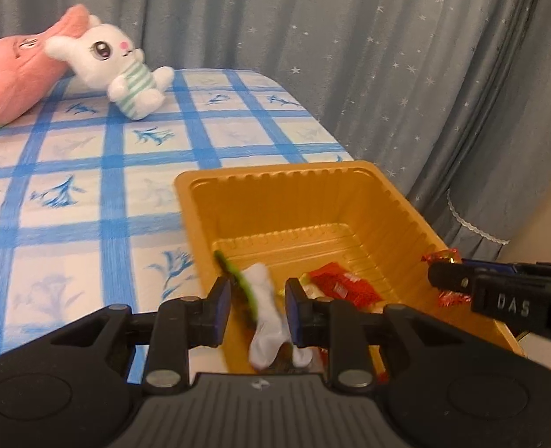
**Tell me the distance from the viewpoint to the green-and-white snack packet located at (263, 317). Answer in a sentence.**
The depth is 21.2 centimetres.

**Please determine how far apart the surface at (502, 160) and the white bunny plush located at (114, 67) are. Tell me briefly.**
roughly 115.1 centimetres

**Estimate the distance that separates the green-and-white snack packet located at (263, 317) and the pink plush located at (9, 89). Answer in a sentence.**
That's roughly 42.6 centimetres.

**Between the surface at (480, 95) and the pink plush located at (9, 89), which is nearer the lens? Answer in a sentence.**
It looks like the pink plush located at (9, 89) is nearer.

